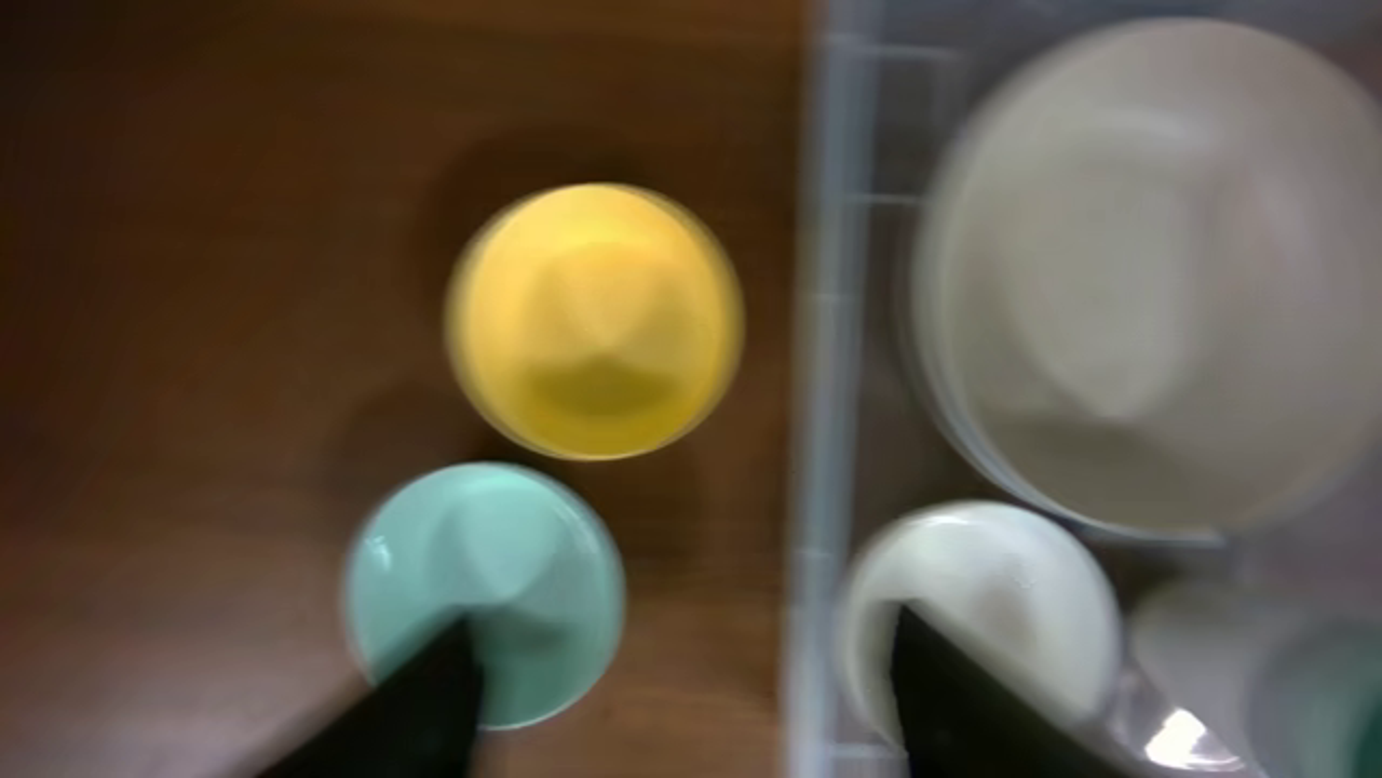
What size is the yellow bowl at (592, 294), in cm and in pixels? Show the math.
True span ≈ 14.0 cm
Opposite edges: (445, 322), (741, 322)
Span in the image = 741 - 445 = 296 px
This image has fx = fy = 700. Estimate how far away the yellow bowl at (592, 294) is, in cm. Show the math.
Depth = focal length * true span / span in the image = 700 * 14.0 / 296 = 33.1 cm
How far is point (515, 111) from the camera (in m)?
0.348
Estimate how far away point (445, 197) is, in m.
0.349
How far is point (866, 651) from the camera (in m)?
0.356
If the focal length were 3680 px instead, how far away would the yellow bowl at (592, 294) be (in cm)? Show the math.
Depth = focal length * true span / span in the image = 3680 * 14.0 / 296 = 174.1 cm
